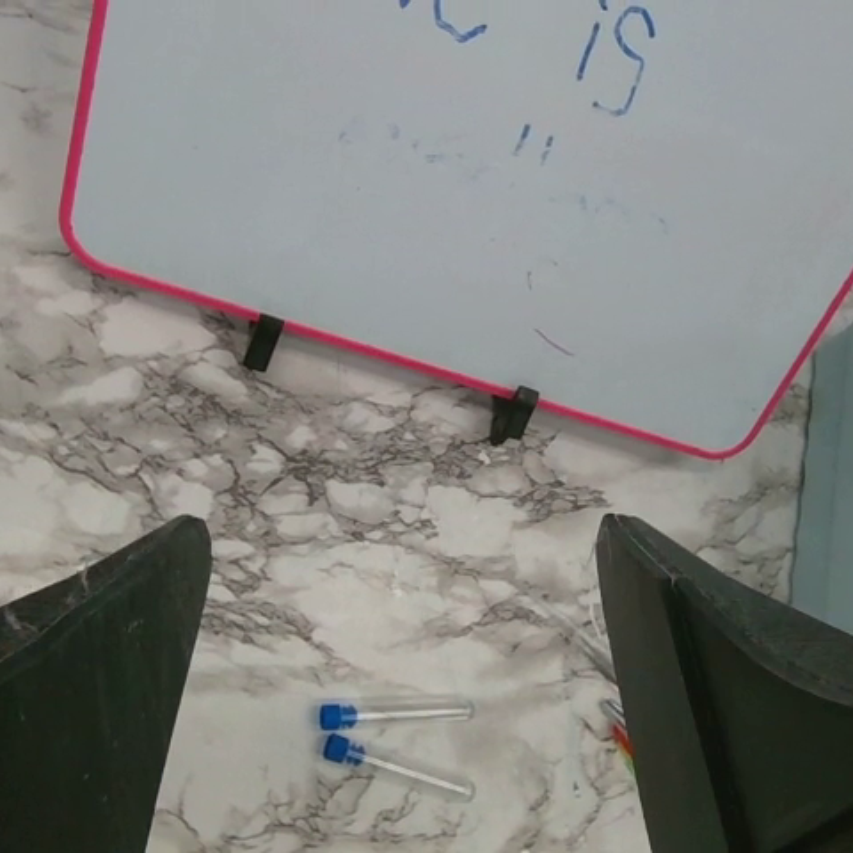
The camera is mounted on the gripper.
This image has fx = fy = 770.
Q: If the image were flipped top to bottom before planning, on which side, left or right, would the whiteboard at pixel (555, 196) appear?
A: Right.
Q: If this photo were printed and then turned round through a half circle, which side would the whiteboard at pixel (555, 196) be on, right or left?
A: Left.
